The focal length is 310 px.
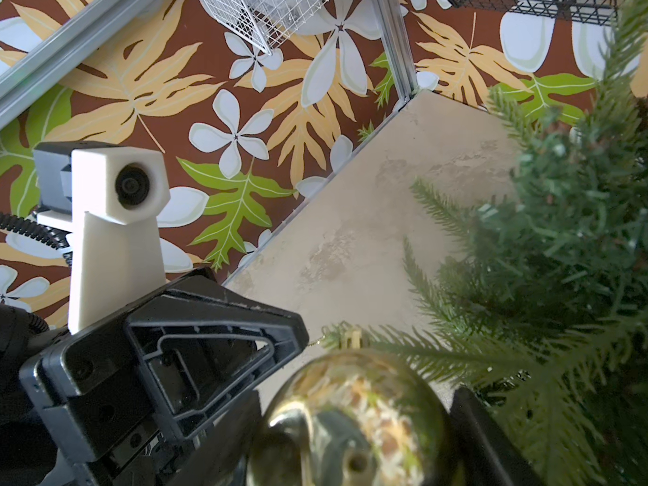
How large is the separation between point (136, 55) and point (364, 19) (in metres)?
0.40

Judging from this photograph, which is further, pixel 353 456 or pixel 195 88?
pixel 195 88

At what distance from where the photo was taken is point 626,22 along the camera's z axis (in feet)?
0.35

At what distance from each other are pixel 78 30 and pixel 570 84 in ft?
2.09

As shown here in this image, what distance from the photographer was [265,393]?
1.318 ft

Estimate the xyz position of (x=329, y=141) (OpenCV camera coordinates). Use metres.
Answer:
(0.016, -0.210, 0.691)

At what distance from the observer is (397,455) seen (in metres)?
0.07

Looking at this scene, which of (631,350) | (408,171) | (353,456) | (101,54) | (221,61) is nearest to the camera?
(353,456)

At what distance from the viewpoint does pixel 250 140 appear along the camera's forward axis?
1.942ft

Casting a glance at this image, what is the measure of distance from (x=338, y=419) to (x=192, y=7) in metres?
0.54

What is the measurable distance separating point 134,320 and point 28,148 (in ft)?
1.41

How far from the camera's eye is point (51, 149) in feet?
0.50

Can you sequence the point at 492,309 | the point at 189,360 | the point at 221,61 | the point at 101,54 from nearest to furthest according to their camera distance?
1. the point at 492,309
2. the point at 189,360
3. the point at 101,54
4. the point at 221,61

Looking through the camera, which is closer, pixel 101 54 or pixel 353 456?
pixel 353 456

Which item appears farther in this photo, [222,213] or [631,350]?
[222,213]

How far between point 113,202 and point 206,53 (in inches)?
16.62

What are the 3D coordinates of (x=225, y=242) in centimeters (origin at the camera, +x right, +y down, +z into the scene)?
(-20.2, -0.2, 68.2)

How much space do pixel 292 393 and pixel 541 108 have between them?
1.960 ft

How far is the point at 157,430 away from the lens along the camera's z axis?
172 millimetres

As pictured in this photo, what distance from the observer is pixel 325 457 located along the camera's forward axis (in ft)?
0.22

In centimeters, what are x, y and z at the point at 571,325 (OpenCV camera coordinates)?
(9.5, 2.9, 11.4)

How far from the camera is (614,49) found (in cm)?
11.3

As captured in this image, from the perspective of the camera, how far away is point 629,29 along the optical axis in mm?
106
